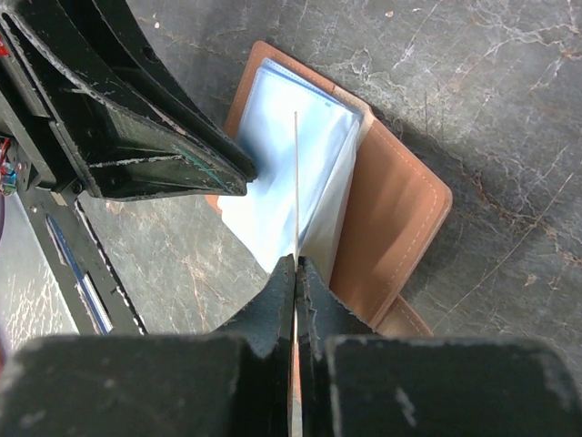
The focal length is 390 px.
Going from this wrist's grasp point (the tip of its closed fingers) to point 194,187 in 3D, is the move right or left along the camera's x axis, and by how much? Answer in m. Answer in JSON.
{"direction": "left", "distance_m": 0.054}

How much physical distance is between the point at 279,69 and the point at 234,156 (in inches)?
1.97

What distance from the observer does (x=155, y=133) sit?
0.626ft

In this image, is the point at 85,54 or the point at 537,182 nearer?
the point at 537,182

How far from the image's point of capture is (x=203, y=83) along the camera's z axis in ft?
0.828

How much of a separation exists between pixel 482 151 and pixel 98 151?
0.180 meters

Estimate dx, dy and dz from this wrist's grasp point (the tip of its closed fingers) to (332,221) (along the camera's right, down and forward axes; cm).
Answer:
(1.7, -1.6, 3.4)

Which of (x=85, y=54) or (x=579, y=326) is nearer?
(x=579, y=326)

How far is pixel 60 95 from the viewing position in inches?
7.02

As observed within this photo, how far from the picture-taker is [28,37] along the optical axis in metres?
0.157

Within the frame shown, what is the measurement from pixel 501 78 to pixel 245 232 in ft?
0.485

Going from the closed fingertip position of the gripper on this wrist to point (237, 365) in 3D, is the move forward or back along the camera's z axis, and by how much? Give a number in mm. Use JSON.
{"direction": "back", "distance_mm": 116}

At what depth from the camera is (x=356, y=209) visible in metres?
0.182

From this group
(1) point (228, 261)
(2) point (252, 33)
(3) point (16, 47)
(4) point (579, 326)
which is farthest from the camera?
(1) point (228, 261)

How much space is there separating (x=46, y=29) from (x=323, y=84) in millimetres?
118

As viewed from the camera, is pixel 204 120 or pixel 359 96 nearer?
pixel 359 96

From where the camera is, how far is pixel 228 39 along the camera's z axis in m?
0.233

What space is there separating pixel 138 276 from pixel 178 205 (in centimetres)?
9.2

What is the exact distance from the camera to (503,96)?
0.140 m

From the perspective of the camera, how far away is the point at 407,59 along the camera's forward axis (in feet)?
0.531

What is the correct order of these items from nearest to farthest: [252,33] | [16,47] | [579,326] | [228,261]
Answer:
[579,326]
[16,47]
[252,33]
[228,261]

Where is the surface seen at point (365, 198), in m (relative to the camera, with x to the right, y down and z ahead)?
(0.034, -0.009, 0.178)

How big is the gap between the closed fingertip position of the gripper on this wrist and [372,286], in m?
0.049

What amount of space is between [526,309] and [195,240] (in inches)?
8.10

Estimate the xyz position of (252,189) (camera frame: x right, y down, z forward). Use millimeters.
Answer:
(-21, -16, 218)

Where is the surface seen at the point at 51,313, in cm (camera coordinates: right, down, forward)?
(-29.4, 11.7, 48.7)

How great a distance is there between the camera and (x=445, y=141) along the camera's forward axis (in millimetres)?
156
